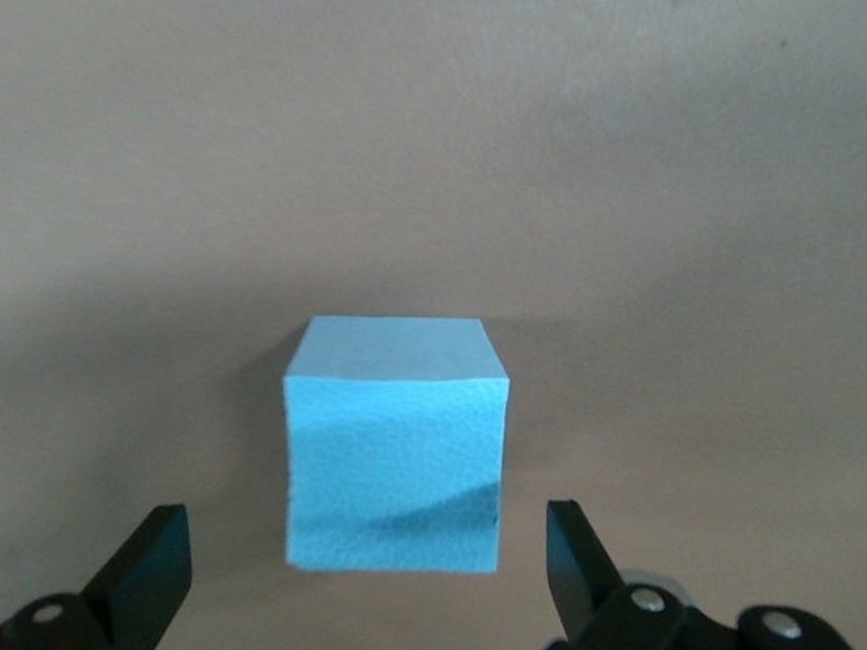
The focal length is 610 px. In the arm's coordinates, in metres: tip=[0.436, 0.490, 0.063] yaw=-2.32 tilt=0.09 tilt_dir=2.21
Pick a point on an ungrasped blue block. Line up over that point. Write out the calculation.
Ungrasped blue block: pixel (393, 443)
Going straight down, the gripper lands at: (369, 514)
Error right in the image ≈ 0.007 m
Error up in the image ≈ 0.025 m
Image right, in the arm's axes = (cos(yaw), sin(yaw)) = (cos(-2.32), sin(-2.32)) = (-0.681, -0.732)
Image up, in the arm's axes = (-sin(yaw), cos(yaw)) = (0.732, -0.681)
Move = error right × image right + error up × image up = 0.007 × (-0.681, -0.732) + 0.025 × (0.732, -0.681) = (0.014, -0.022) m
Target = tip + move = (0.436, 0.490) + (0.014, -0.022) = (0.450, 0.468) m
Distance to move = √(0.014² + (-0.022)²) = 0.026 m
Lined up already (within 0.02 m)? 0.026 ≥ 0.02, so no
